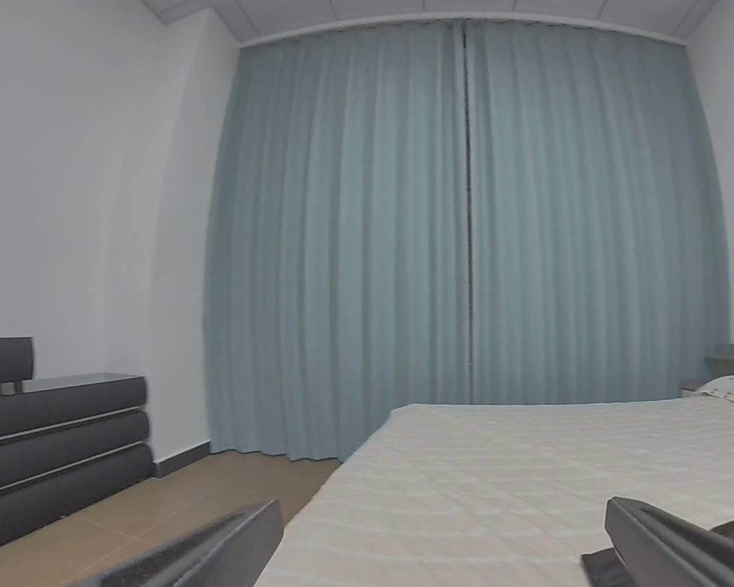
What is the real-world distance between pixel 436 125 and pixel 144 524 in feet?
8.173

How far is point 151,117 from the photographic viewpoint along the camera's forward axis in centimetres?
198.7

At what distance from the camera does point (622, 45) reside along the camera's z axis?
1806mm

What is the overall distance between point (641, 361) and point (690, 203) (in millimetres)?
1076

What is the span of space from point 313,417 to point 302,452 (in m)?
0.231

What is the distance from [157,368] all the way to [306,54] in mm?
2262

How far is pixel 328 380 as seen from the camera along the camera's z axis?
199.3cm

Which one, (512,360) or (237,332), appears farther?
(237,332)

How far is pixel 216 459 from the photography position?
6.522 feet

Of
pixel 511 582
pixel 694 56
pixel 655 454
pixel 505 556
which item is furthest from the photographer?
pixel 694 56

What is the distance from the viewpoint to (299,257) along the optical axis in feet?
6.966

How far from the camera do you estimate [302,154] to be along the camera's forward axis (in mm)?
2215

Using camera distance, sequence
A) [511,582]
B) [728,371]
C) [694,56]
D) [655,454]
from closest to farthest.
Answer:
[511,582]
[655,454]
[728,371]
[694,56]

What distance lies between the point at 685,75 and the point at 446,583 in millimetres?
3174

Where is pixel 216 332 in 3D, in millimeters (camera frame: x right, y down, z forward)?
(-955, 231, 2198)

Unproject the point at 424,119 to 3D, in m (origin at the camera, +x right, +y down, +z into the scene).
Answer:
(0.316, -1.074, 2.047)

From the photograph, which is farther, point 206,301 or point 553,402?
point 206,301

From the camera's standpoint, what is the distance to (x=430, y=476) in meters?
0.736

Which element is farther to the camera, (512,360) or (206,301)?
(206,301)

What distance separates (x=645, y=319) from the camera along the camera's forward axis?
1600 millimetres

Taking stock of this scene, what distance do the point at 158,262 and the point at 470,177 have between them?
180.3 centimetres

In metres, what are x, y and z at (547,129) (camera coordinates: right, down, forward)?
(1.041, -1.026, 1.865)

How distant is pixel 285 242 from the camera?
2.157 metres
